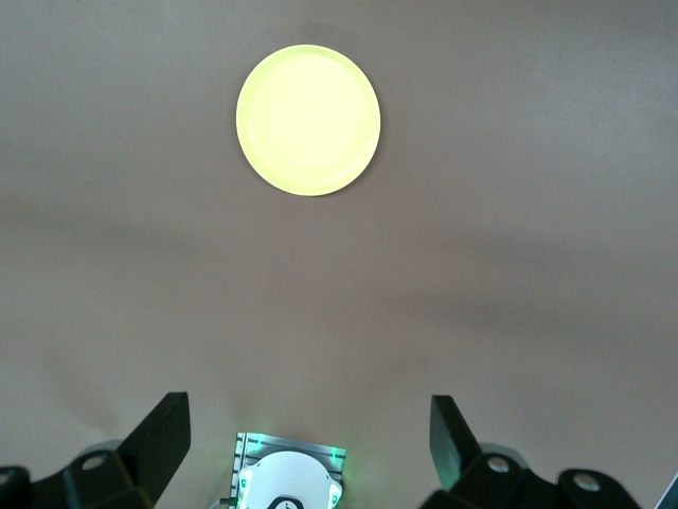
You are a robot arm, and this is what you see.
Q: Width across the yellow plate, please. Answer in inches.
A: 7.3
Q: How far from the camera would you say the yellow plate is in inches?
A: 21.1
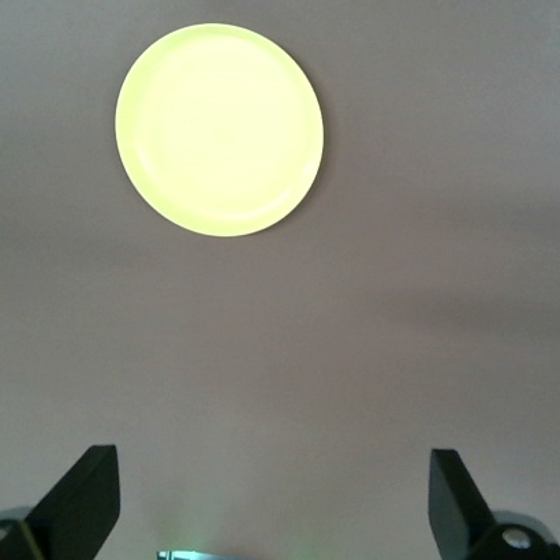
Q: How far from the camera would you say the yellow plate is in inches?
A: 18.9
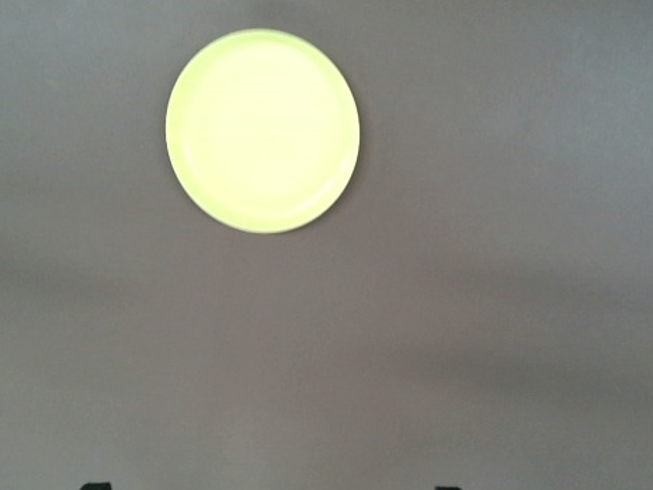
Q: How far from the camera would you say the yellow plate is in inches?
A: 20.7
